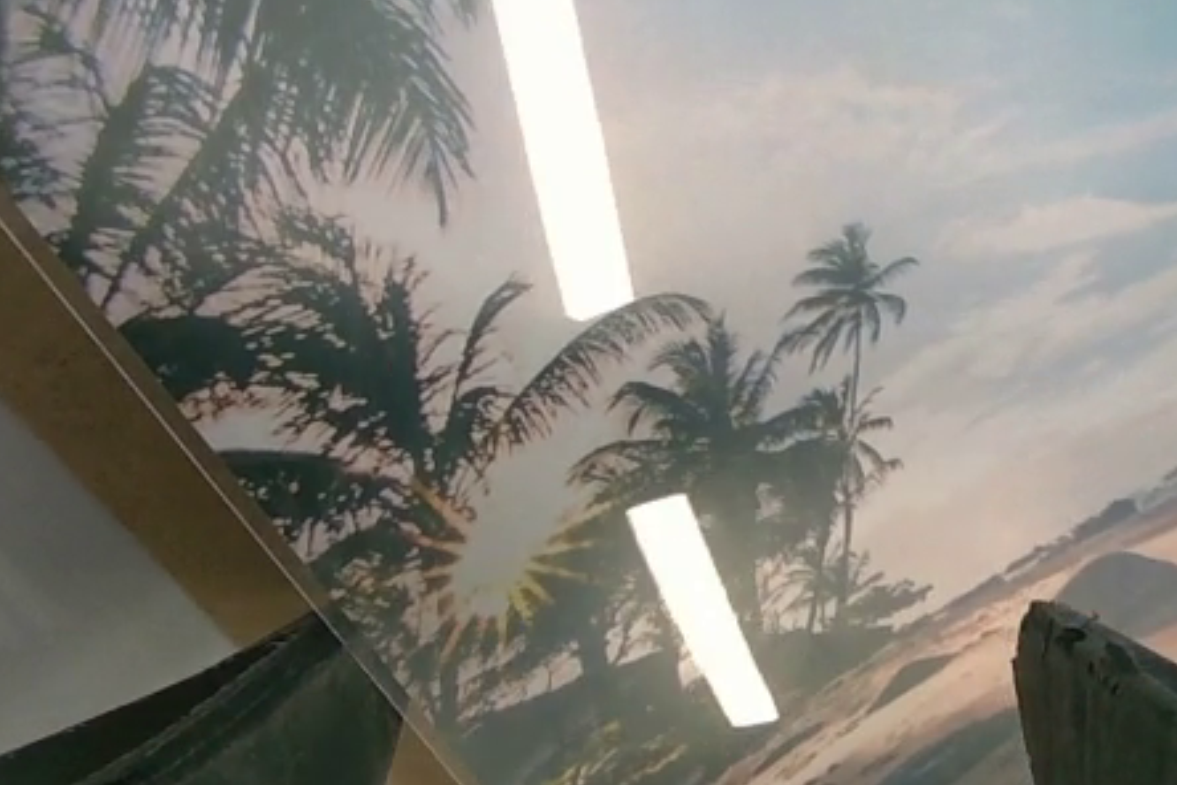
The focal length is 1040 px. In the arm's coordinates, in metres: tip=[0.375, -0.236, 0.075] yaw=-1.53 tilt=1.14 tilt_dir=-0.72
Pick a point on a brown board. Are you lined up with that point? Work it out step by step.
Brown board: at (70, 377)
Going straight down, the gripper lands at: (616, 598)
Offset right in the picture ≈ -0.058 m
Offset up in the picture ≈ 0.034 m
Picture right, in the arm's axes = (cos(yaw), sin(yaw)) = (cos(-1.53), sin(-1.53)) = (0.041, -0.999)
Picture up, in the arm's axes = (-sin(yaw), cos(yaw)) = (0.999, 0.041)
Move = offset right × picture right + offset up × picture up = -0.058 × (0.041, -0.999) + 0.034 × (0.999, 0.041) = (0.032, 0.059) m
Goal = tip + move = (0.375, -0.236) + (0.032, 0.059) = (0.407, -0.177) m
Length of the move = √(0.032² + 0.059²) = 0.067 m
Lined up (within 0.02 m)? 0.067 ≥ 0.02, so no
